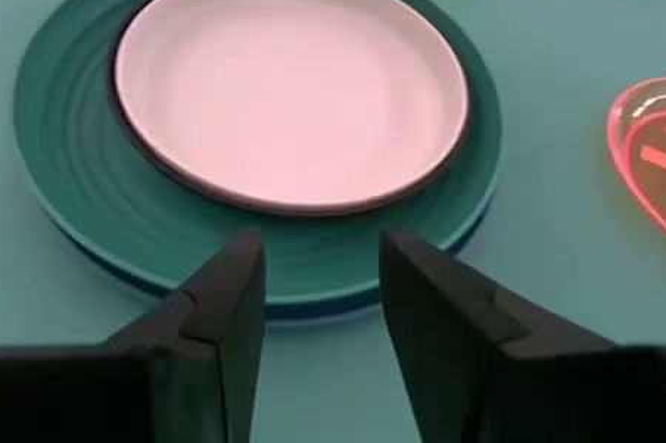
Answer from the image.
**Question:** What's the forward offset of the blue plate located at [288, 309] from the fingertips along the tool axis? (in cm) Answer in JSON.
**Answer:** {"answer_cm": 6}

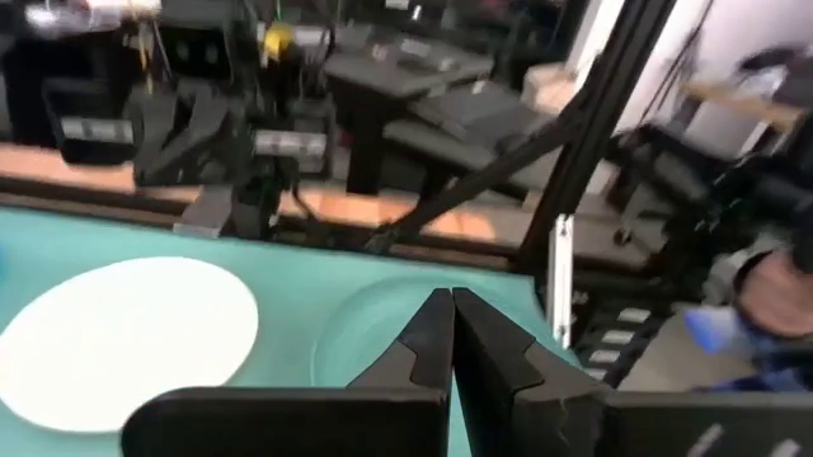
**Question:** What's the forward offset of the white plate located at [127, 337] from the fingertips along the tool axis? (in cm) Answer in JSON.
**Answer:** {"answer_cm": 20}

